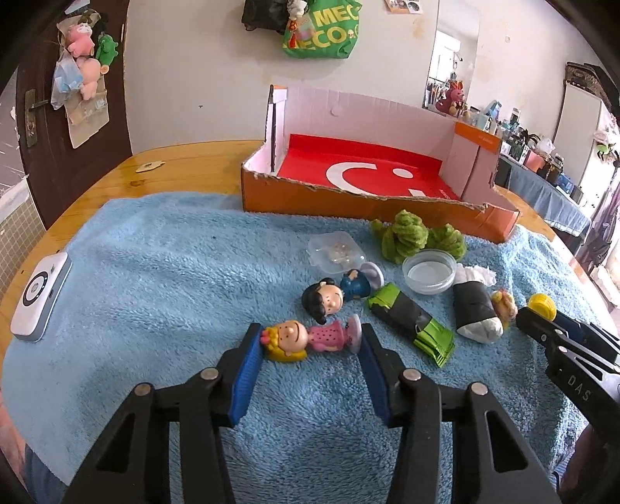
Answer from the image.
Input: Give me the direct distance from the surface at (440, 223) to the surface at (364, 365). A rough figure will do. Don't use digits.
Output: fourteen centimetres
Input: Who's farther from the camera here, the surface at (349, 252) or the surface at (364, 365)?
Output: the surface at (349, 252)
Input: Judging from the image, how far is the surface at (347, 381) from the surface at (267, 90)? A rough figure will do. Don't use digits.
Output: one hundred thirty-one centimetres
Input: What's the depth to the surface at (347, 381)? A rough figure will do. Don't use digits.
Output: eleven centimetres
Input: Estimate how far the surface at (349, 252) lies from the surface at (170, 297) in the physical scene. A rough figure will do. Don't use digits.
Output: thirteen centimetres
